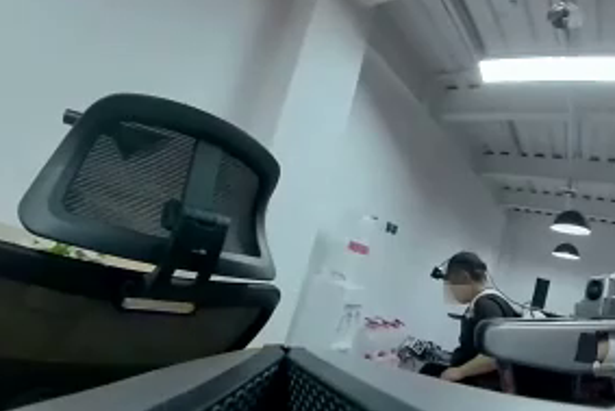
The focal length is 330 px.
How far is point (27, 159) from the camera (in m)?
1.130
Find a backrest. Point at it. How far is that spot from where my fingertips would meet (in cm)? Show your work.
Where the fingertips would meet: pixel (298, 345), depth ≈ 11.0 cm
Backrest: pixel (140, 162), depth ≈ 35.3 cm
Forward = object depth − fingertip depth = 35.3 − 11.0 = 24.3 cm
Right of the fingertips ≈ -16.1 cm
Down from the fingertips ≈ -9.0 cm
Straight-line distance = √(forward² + right² + down²) = √(24.3² + (-16.1)² + (-9.0)²) = 30.5 cm
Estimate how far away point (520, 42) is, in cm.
210.2
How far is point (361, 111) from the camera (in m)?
2.409
